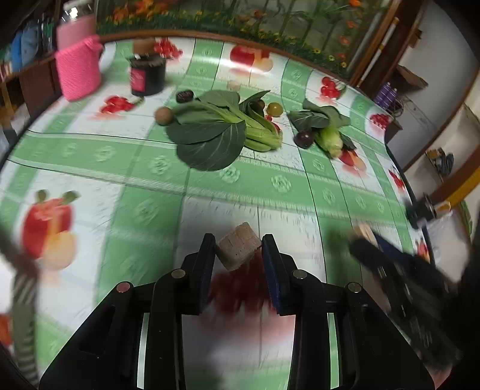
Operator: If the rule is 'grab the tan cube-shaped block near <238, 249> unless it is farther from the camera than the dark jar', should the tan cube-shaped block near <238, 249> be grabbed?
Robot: yes
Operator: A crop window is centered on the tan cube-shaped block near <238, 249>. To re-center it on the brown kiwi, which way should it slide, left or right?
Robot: left
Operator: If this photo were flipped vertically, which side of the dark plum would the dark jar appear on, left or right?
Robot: left
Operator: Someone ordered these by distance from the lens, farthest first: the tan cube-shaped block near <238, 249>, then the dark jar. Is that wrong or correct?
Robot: wrong
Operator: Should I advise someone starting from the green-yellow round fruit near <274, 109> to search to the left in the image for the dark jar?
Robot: yes
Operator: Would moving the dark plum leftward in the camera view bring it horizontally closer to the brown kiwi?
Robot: yes
